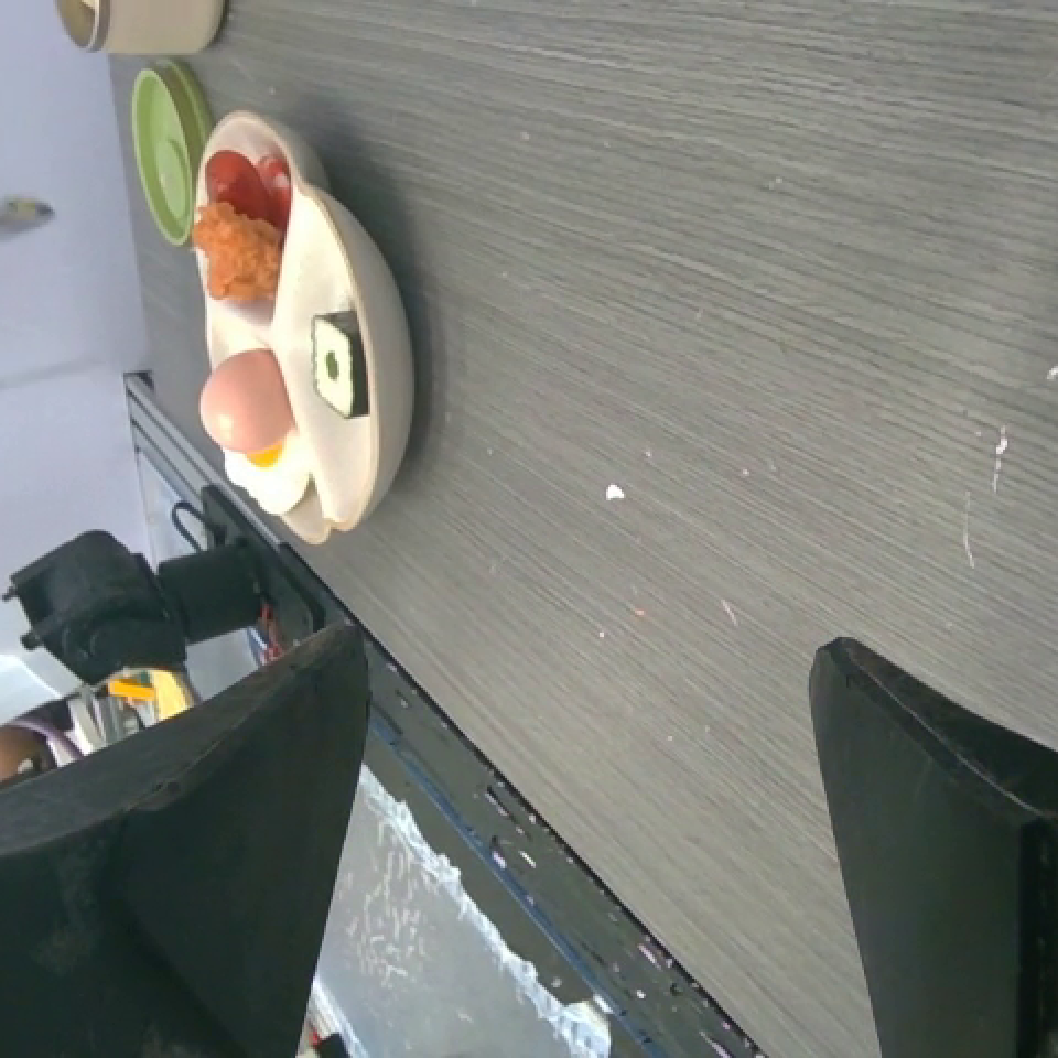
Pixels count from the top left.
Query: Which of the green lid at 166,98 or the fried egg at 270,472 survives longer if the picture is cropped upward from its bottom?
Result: The green lid.
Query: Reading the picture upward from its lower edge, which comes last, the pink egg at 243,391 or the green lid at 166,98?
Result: The green lid.
